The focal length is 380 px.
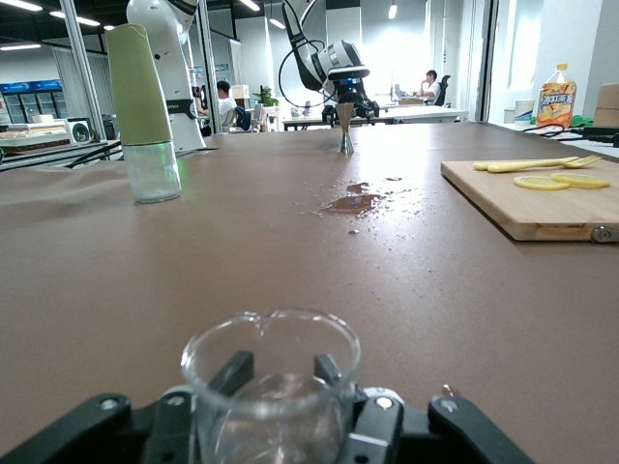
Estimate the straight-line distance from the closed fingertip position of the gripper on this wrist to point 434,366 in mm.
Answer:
74

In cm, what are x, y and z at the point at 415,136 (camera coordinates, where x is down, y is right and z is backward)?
(-30.4, 32.3, -117.1)

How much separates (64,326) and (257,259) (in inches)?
5.74

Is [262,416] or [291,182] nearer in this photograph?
[262,416]

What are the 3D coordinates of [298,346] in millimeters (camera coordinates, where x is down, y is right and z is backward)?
(41, -5, -136)

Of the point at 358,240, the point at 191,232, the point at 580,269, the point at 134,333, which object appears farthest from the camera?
the point at 191,232

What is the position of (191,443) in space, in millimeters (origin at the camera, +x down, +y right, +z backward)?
(52, -30, -92)

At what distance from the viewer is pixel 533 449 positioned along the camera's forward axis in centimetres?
13.8

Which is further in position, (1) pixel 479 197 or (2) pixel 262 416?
(1) pixel 479 197

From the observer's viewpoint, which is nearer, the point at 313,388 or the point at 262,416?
the point at 262,416

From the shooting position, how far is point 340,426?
0.337ft

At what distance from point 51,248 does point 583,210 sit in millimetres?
522

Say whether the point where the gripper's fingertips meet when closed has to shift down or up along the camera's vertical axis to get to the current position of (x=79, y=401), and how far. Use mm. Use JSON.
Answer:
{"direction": "down", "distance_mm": 20}

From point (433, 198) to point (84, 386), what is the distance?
16.37 inches

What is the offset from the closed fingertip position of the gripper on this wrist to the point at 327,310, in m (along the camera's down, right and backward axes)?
(-0.011, 0.020, -0.075)

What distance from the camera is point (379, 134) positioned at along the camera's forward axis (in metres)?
1.305

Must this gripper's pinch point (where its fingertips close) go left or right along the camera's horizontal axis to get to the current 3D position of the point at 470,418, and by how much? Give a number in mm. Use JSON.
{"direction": "right", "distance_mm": 54}

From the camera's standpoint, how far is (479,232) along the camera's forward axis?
35.5cm

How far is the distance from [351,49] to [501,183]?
26.00 inches

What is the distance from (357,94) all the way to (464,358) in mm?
814

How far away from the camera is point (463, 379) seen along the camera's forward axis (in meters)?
0.174

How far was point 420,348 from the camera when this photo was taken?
19.8cm

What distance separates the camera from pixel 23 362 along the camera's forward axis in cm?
20.6

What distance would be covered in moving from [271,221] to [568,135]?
101.1 centimetres

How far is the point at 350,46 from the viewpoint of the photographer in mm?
961

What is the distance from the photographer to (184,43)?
100.0 centimetres

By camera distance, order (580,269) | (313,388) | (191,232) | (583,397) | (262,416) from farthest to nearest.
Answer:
1. (191,232)
2. (580,269)
3. (583,397)
4. (313,388)
5. (262,416)
